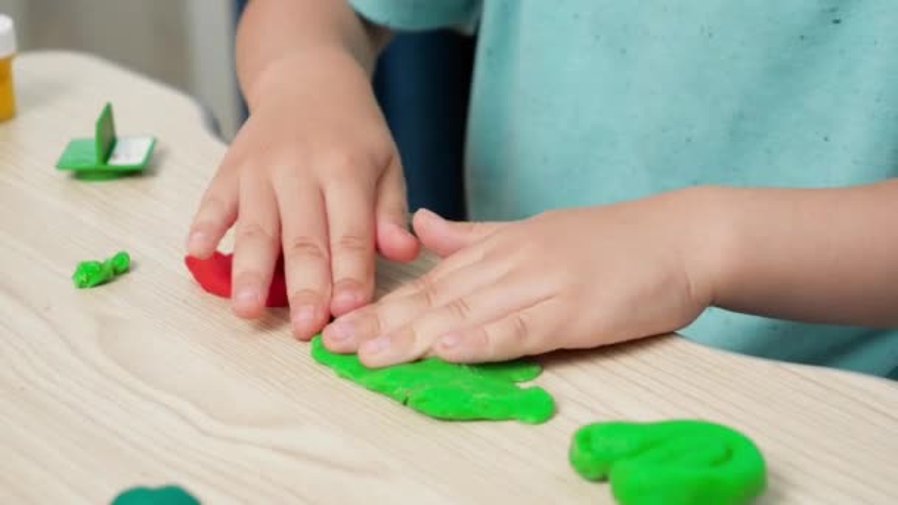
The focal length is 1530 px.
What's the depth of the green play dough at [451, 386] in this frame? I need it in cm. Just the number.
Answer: 46.1
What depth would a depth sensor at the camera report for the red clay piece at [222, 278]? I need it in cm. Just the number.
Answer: 51.7
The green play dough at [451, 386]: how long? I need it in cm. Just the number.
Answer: 7.4
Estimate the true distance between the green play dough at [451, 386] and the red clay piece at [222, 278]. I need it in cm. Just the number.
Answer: 10.0
